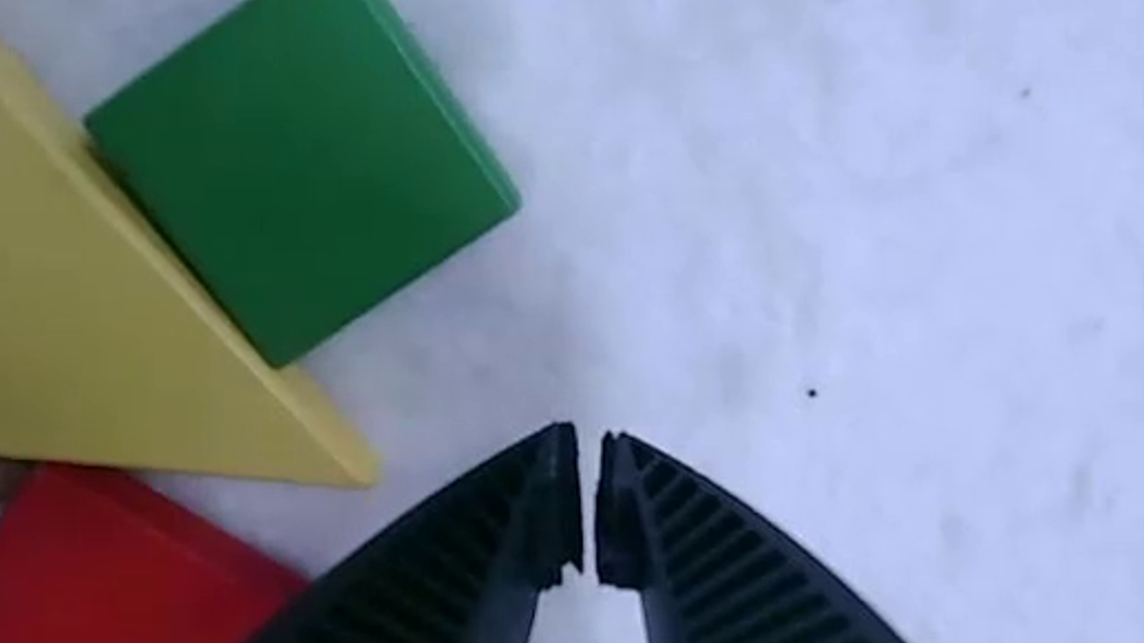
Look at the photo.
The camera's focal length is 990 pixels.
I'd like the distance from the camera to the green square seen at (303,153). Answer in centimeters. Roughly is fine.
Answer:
11
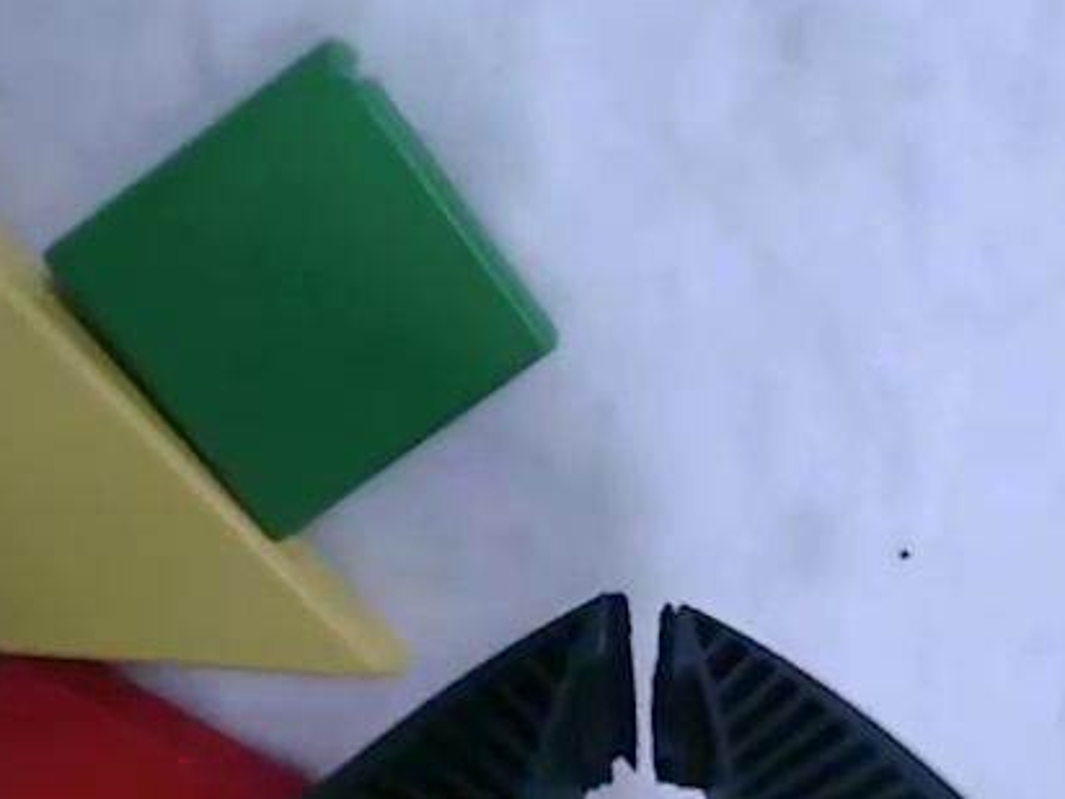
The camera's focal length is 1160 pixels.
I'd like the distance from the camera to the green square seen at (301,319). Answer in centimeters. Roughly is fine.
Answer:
11
